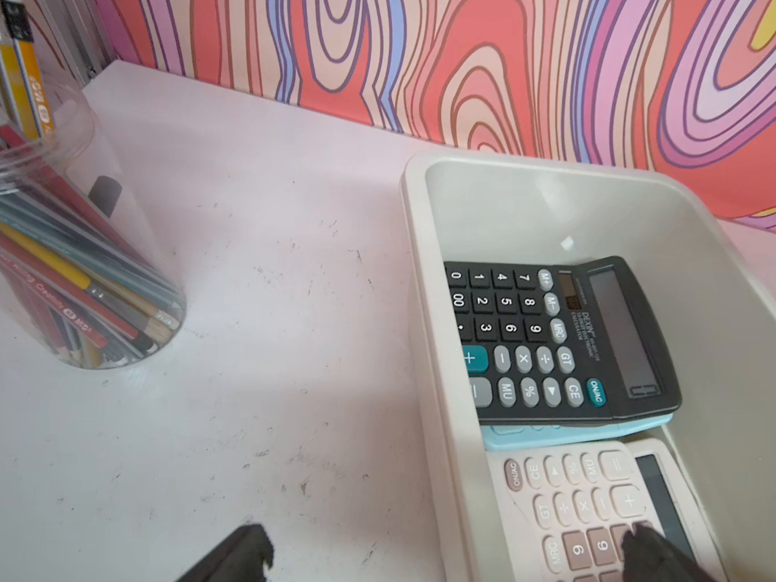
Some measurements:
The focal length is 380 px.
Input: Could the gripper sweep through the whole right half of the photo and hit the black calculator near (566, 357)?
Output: Yes
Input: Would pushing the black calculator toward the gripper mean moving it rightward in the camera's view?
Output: No
